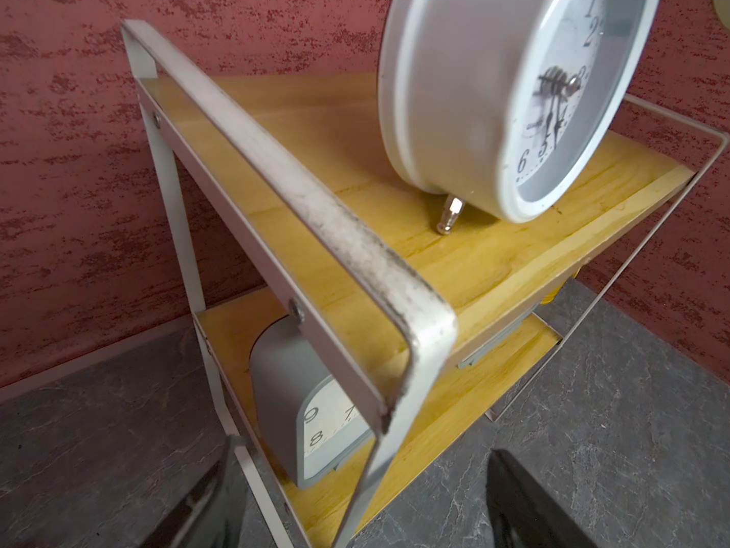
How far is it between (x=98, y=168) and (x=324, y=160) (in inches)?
12.03

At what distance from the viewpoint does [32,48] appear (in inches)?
10.22

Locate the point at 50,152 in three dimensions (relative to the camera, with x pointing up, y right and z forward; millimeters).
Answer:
(100, -277, 302)

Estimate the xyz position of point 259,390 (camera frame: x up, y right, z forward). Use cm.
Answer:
(-5.8, -5.6, 18.3)

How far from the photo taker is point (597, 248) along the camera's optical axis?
144 millimetres

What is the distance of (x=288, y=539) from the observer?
327mm

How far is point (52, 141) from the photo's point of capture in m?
0.30

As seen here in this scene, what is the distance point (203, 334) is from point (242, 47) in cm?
27.1

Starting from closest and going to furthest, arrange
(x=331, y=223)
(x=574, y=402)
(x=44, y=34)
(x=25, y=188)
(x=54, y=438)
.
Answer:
(x=331, y=223)
(x=44, y=34)
(x=25, y=188)
(x=54, y=438)
(x=574, y=402)

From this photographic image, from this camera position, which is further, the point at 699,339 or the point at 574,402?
the point at 699,339

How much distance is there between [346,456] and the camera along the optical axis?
0.23 m

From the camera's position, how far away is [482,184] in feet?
0.33

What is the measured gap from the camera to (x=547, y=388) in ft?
1.67

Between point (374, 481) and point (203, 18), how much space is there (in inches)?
15.02

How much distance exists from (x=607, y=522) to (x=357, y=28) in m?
0.62

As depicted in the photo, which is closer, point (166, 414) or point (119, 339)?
point (166, 414)

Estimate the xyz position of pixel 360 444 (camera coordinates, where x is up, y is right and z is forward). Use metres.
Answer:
(-0.110, -0.003, 0.238)

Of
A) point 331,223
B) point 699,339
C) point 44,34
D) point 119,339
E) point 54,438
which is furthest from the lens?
point 699,339

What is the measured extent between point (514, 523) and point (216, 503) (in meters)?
0.07

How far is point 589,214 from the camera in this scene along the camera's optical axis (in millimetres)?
160

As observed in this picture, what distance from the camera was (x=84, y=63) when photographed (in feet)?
0.93

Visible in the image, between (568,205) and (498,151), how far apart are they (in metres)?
0.10
